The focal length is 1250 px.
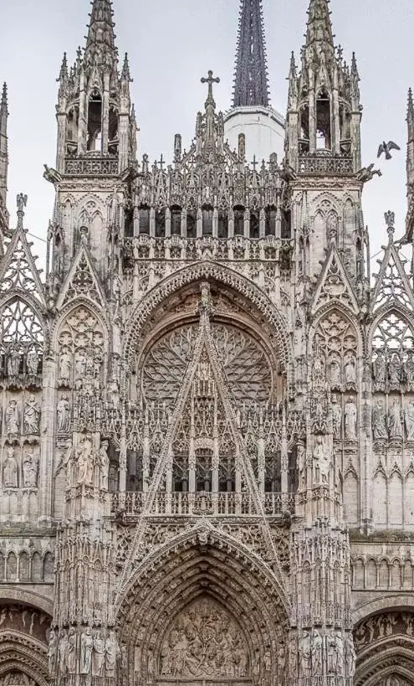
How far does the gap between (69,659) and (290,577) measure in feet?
17.9

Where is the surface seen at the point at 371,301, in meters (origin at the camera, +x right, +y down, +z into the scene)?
(4.40, -1.09, 33.44)

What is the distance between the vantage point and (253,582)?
29861mm

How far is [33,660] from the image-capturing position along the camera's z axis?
31.2 meters

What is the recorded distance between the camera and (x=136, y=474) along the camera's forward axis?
30.7 meters

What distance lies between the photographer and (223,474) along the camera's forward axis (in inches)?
1204

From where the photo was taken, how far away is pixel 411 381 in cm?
3277

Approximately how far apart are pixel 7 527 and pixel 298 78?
15190 millimetres

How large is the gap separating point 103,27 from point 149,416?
40.8 feet

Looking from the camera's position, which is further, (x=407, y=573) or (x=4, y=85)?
(x=4, y=85)

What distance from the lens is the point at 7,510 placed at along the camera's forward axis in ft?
104

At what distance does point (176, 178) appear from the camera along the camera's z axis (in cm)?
3514

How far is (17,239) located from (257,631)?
12.3 m

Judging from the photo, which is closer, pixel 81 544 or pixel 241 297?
pixel 81 544

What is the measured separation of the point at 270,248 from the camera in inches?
1349

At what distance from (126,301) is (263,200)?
15.9 ft

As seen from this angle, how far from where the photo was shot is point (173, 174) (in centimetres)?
3517

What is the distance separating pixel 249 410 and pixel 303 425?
76.8 inches

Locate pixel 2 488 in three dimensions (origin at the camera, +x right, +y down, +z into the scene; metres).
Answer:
(-5.21, 3.71, 31.93)

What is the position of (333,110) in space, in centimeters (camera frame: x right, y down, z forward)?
(355, -654, 3543)

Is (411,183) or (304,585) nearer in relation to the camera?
(304,585)
